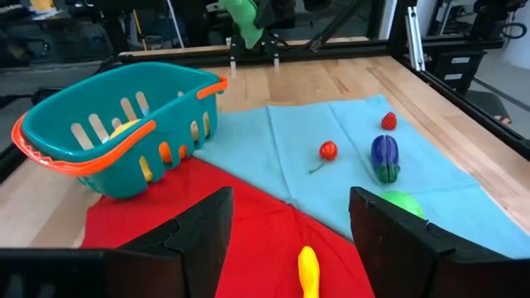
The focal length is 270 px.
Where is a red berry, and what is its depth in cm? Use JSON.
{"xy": [389, 122], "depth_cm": 40.9}
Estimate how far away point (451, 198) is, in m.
0.30
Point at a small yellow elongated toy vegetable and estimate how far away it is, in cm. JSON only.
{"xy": [308, 261], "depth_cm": 23.2}
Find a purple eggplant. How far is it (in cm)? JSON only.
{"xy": [385, 153], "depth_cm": 33.1}
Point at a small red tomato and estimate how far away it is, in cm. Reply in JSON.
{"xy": [328, 151], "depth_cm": 35.5}
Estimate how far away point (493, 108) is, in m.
2.04
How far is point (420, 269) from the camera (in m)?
0.06
